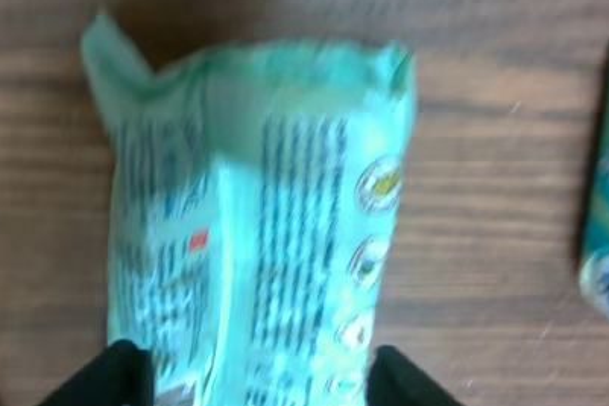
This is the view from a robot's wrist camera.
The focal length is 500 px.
Q: Up-down offset from the TCP line to the packet at (261, 133), per the wrist camera? A rough figure will do.
A: up 4 centimetres
Q: Along the gripper's forward direction, how far do the fingertips have left to the packet at (261, 133)? A rough figure will do.
A: 2 centimetres
